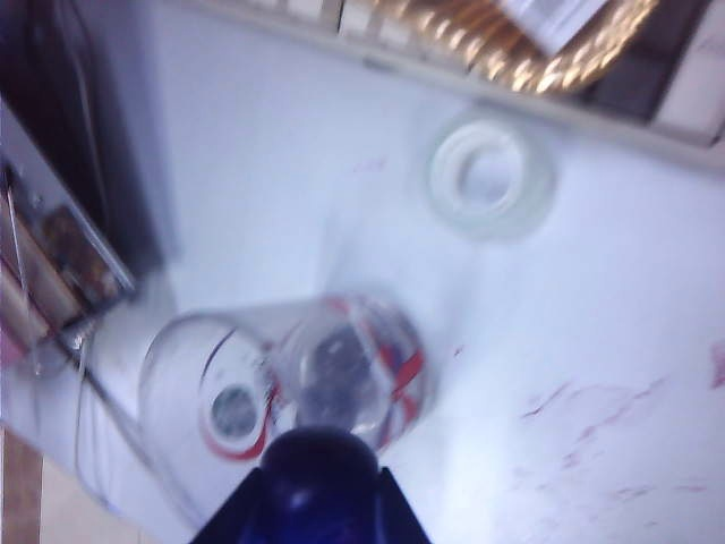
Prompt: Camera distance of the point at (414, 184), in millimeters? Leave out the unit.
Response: 226

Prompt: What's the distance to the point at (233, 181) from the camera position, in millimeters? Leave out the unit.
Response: 284

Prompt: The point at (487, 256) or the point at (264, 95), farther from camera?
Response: point at (264, 95)

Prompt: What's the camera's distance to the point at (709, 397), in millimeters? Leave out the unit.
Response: 170

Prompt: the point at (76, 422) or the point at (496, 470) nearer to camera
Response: point at (496, 470)

